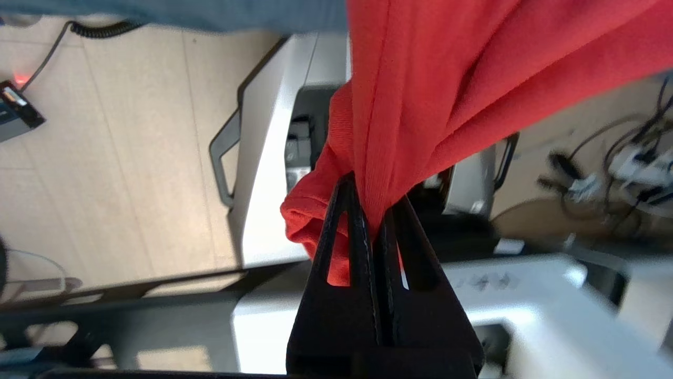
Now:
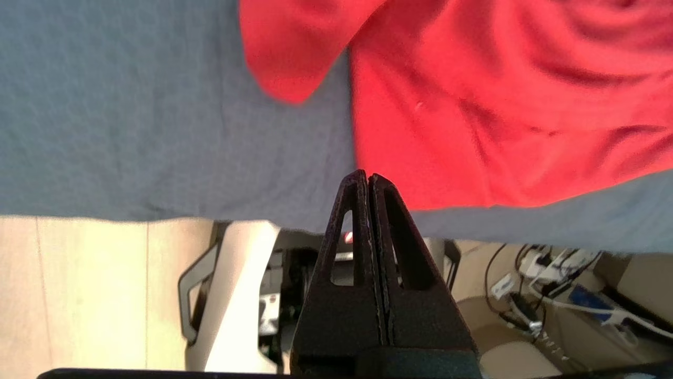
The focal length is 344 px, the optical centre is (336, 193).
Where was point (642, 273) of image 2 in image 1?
out of view
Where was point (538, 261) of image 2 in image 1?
[637, 158]
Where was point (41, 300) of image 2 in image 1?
[119, 173]
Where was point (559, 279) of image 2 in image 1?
[665, 182]
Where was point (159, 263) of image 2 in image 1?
[208, 143]
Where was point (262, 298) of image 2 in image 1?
[291, 170]
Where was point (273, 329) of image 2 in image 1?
hidden
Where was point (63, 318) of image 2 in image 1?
[139, 191]
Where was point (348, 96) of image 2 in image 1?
out of view
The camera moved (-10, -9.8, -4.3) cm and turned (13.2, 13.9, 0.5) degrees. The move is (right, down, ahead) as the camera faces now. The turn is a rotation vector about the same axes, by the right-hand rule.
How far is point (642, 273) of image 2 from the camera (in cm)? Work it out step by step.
In image 1: out of view, so can't triangulate
Depth by eye ≈ 117.6 cm
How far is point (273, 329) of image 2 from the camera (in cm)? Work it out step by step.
In image 1: hidden, so can't triangulate
Depth by eye ≈ 71.5 cm
